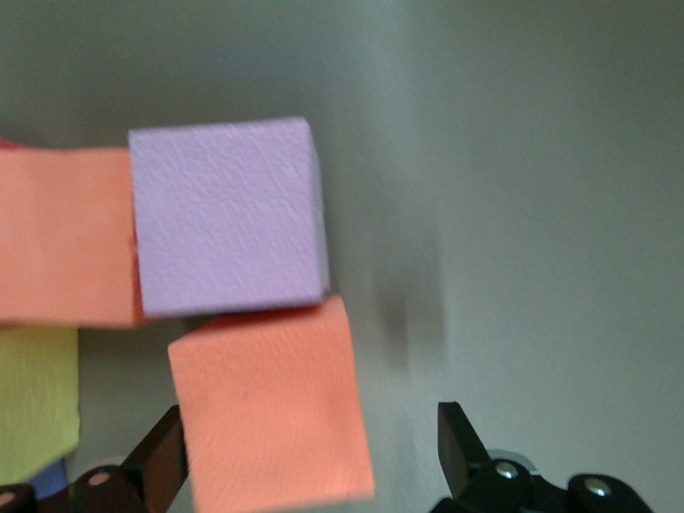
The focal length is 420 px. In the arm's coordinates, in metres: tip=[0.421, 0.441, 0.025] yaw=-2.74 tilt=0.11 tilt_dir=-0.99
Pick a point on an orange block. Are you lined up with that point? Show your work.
Orange block: at (276, 440)
Where the gripper would land: (317, 408)
Gap right in the picture ≈ -0.010 m
Gap up in the picture ≈ 0.004 m
Picture right, in the arm's axes = (cos(yaw), sin(yaw)) = (cos(-2.74), sin(-2.74)) = (-0.920, -0.391)
Picture up, in the arm's axes = (-sin(yaw), cos(yaw)) = (0.391, -0.920)
Move = gap right * picture right + gap up * picture up = -0.010 * (-0.920, -0.391) + 0.004 * (0.391, -0.920) = (0.011, 0.000) m
Goal = tip + move = (0.421, 0.441) + (0.011, 0.000) = (0.432, 0.441) m
Length of the move = sqrt(0.011^2 + 0.000^2) = 0.011 m
Lined up (within 0.02 m)? 0.011 < 0.02, so yes
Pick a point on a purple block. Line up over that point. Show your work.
Purple block: at (229, 198)
Where the gripper would land: (317, 408)
Gap right in the picture ≈ -0.025 m
Gap up in the picture ≈ 0.079 m
Picture right, in the arm's axes = (cos(yaw), sin(yaw)) = (cos(-2.74), sin(-2.74)) = (-0.920, -0.391)
Picture up, in the arm's axes = (-sin(yaw), cos(yaw)) = (0.391, -0.920)
Move = gap right * picture right + gap up * picture up = -0.025 * (-0.920, -0.391) + 0.079 * (0.391, -0.920) = (0.054, -0.063) m
Goal = tip + move = (0.421, 0.441) + (0.054, -0.063) = (0.475, 0.378) m
Length of the move = sqrt(0.054^2 + (-0.063)^2) = 0.083 m
Lined up already (within 0.02 m)? 0.083 >= 0.02, so no
